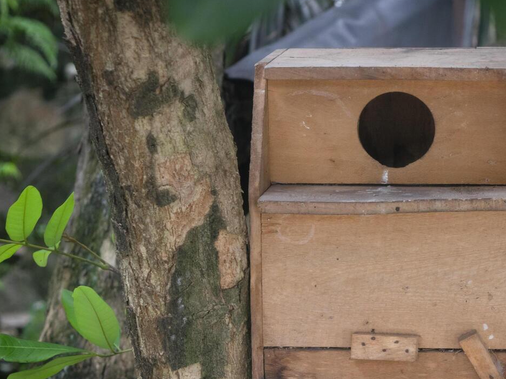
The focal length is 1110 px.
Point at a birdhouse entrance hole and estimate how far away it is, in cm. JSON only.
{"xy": [395, 129], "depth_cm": 111.9}
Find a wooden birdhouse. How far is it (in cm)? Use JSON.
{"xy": [394, 222], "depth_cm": 91.8}
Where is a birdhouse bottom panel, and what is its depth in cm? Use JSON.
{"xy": [390, 302], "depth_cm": 93.3}
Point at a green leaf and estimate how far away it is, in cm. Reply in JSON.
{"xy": [46, 369], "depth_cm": 92.9}
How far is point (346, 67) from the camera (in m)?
0.920
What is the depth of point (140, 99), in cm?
86.7
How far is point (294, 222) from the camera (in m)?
0.922
